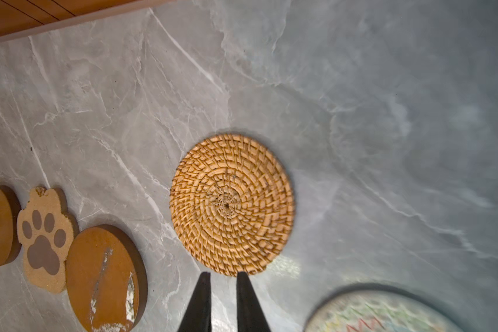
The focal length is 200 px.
> Robot, is the rattan coaster @ (x=231, y=205) under 0.12 m from your finger tips? (Y/N)
Y
